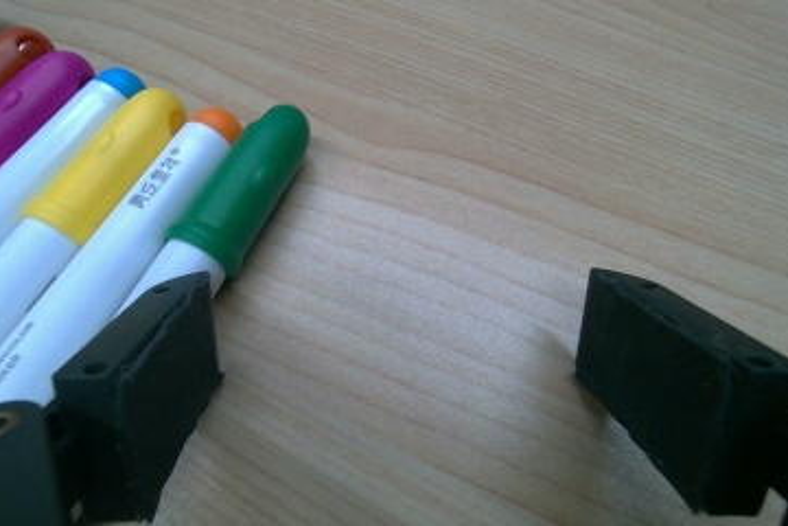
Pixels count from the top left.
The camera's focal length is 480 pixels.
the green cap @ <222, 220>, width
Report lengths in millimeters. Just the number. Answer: 15
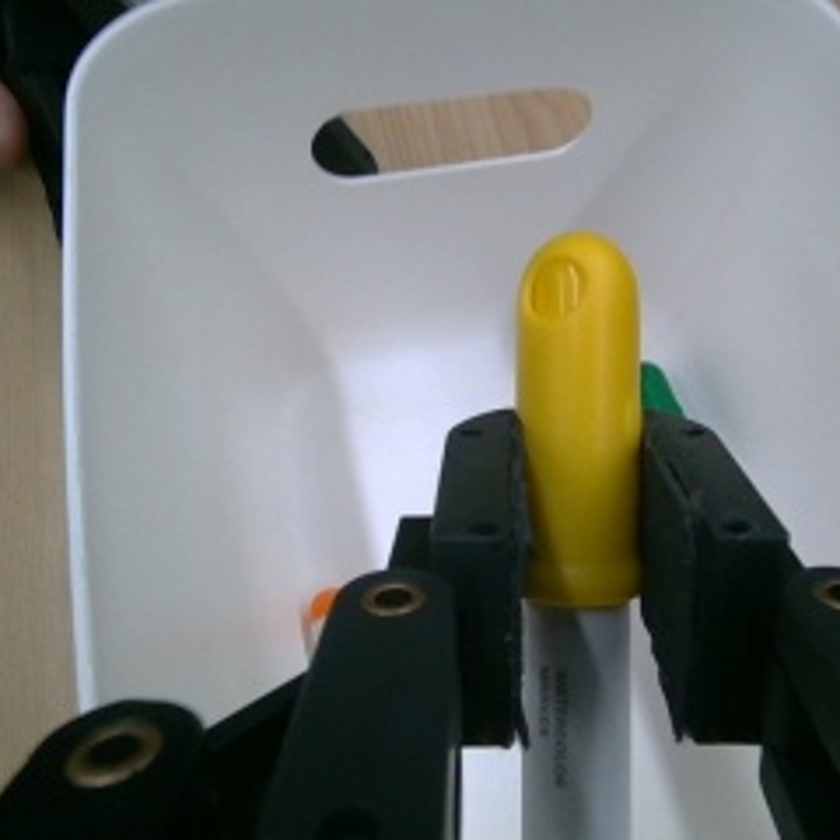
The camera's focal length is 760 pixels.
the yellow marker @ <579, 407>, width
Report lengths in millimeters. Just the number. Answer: 15
